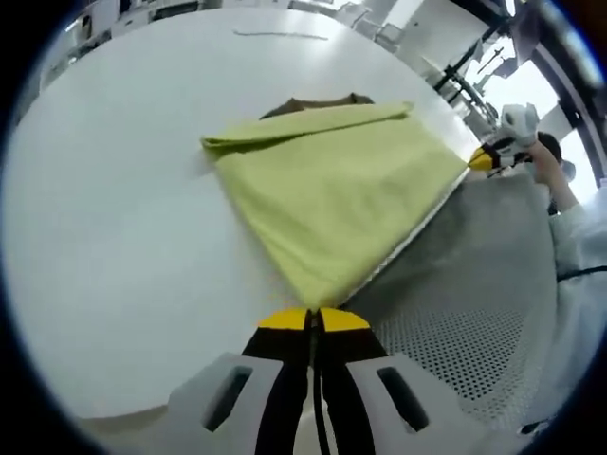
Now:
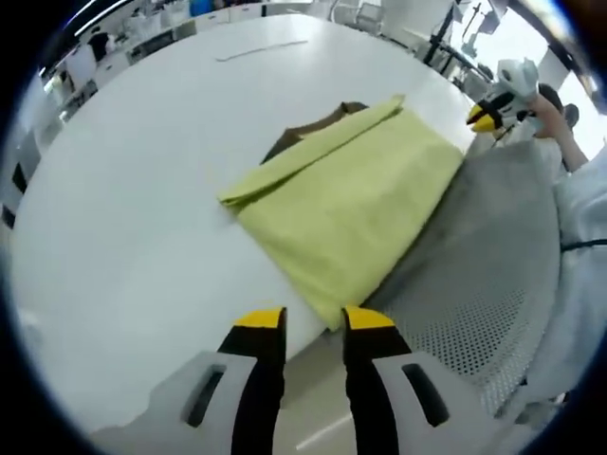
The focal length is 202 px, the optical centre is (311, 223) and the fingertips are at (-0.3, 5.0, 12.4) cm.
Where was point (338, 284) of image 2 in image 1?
[322, 260]
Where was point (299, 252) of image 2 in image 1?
[281, 215]
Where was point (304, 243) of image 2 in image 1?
[288, 207]
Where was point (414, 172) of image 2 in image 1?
[415, 171]
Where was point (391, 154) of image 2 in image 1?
[393, 151]
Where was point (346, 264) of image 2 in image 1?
[335, 244]
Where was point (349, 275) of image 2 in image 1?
[335, 252]
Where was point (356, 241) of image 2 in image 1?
[348, 221]
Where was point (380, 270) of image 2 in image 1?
[373, 260]
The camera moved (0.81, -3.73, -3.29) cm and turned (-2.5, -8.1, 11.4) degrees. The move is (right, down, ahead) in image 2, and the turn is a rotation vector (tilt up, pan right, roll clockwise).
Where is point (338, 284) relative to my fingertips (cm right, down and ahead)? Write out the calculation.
In image 1: (322, 260)
Lens distortion: small
Corrected for the turn = (322, 260) rotated by (2.5, 8.1, -11.4) degrees = (357, 246)
Shift in y = 246 - 284 = -38 px
Pixels from centre = 246 - 223 = 23 px
Depth = (focal length * move down - pixels from centre * move ahead) / shift = (202 * (-3.73) - 23 * (-3.29)) / (-38) = (-753.46 - (-75.67)) / (-38) = -677.79 / (-38) = 17.8 cm
Right of the camera ≈ 2.4 cm
Down from the camera ≈ 5.6 cm
Offset = (right, down, depth) - fingertips = (2.4, 5.6, 17.8) - (-0.3, 5.0, 12.4) = (2.7, 0.6, 5.4) cm
Is that point where the fingertips would close? no
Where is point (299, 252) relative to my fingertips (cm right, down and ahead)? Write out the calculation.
In image 1: (281, 215)
Lens distortion: small
Corrected for the turn = (281, 215) rotated by (2.5, 8.1, -11.4) degrees = (308, 210)
Shift in y = 210 - 252 = -42 px
Pixels from centre = 210 - 223 = -13 px
Depth = (focal length * move down - pixels from centre * move ahead) / shift = (202 * (-3.73) - (-13) * (-3.29)) / (-42) = (-753.46 - 42.77) / (-42) = -796.23 / (-42) = 19.0 cm
Right of the camera = (x - centre x) * depth / focal length = (299 - 311) * 19.0 / 202 = -1.1 cm
Down from the camera = (y - centre y) * depth / focal length = (252 - 223) * 19.0 / 202 = 2.7 cm
Offset = (right, down, depth) - fingertips = (-1.1, 2.7, 19.0) - (-0.3, 5.0, 12.4) = (-0.8, -2.3, 6.6) cm
Is that point where the fingertips would close? no
